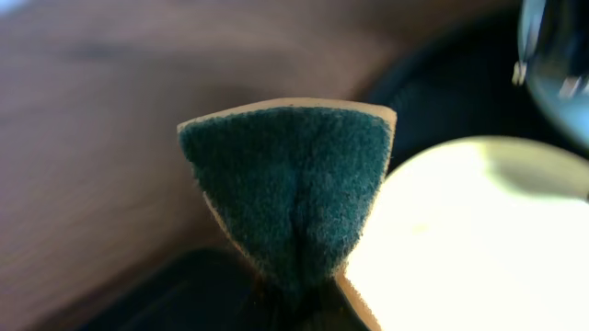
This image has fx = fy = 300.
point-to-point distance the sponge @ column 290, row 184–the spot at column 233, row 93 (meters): 0.176
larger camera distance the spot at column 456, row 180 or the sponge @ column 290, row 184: spot at column 456, row 180
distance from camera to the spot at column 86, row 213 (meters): 0.211
